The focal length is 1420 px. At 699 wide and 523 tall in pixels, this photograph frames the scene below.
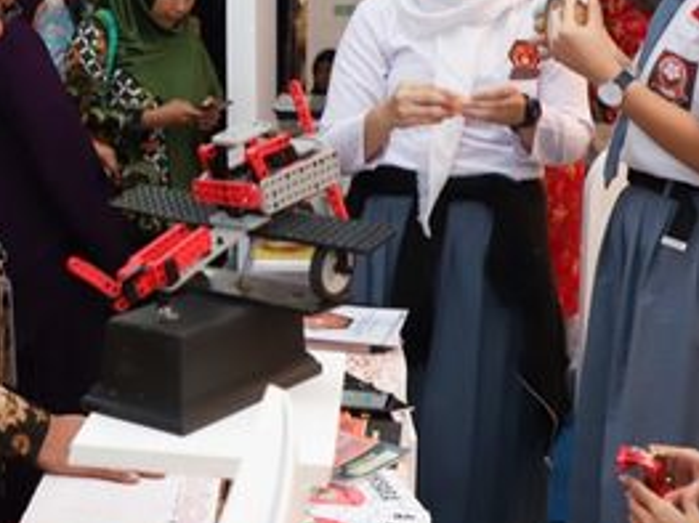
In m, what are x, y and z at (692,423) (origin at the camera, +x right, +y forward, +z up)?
(0.56, 2.51, -0.27)

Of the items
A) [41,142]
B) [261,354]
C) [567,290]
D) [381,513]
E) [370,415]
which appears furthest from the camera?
[567,290]

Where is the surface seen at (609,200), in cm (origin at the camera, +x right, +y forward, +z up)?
(66, 389, 16)

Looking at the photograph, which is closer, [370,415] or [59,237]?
[370,415]

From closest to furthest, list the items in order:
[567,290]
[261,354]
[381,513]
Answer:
[261,354] < [381,513] < [567,290]

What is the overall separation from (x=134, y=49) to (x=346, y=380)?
95.8 inches

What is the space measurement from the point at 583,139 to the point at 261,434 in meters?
2.11

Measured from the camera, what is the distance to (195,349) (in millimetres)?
1313

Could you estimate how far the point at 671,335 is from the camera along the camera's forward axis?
2.50 metres

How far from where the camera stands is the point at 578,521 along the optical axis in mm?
2725

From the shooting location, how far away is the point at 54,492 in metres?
1.86

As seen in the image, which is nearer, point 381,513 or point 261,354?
point 261,354

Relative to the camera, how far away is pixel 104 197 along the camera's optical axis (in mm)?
3381

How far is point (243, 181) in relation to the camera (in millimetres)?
1462

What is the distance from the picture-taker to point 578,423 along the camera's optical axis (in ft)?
8.96

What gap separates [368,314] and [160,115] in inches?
70.2

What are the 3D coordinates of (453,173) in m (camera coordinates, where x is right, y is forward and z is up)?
(0.19, 2.70, 0.16)

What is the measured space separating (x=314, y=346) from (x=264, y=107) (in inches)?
25.7

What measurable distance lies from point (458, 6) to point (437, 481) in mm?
888

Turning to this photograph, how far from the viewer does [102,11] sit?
4367 millimetres

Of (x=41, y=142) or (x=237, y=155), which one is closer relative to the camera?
(x=237, y=155)

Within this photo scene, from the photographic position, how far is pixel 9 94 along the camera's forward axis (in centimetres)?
306

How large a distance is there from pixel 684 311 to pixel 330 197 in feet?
2.70
